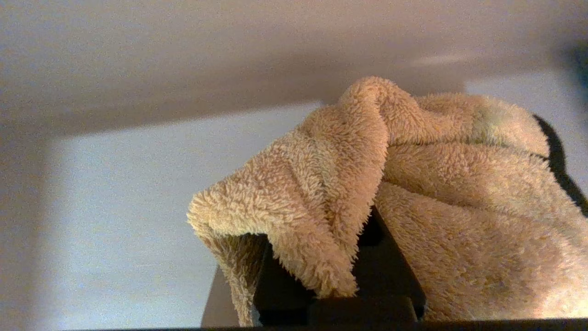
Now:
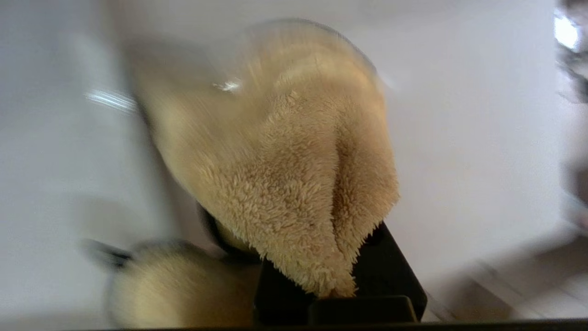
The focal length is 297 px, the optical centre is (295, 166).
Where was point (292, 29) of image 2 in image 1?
out of view
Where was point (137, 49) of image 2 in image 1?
out of view
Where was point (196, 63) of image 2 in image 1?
out of view
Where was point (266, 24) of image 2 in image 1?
out of view
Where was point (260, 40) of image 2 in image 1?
out of view
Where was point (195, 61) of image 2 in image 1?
out of view
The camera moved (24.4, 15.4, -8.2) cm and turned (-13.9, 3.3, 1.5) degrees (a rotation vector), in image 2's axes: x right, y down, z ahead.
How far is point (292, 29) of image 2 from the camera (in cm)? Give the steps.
Same point in image 1: out of view, so can't triangulate
Estimated depth: about 22.1 cm
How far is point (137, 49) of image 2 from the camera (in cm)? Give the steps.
Same point in image 1: out of view, so can't triangulate
Estimated depth: about 20.8 cm
